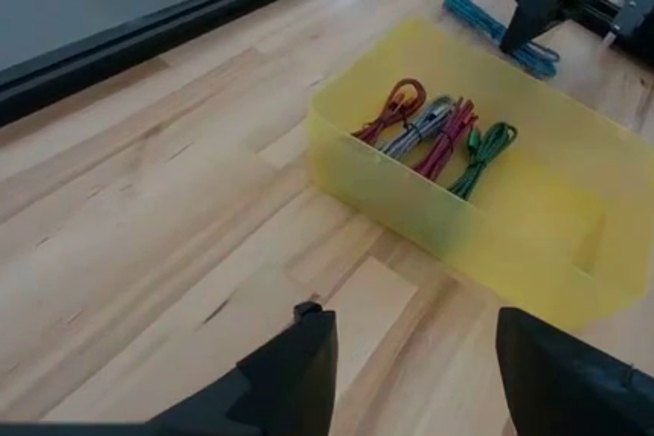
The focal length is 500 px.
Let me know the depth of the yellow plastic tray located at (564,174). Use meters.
Estimated at 0.464 m.
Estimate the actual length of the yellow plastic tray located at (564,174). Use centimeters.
Roughly 26.0 cm at its longest.
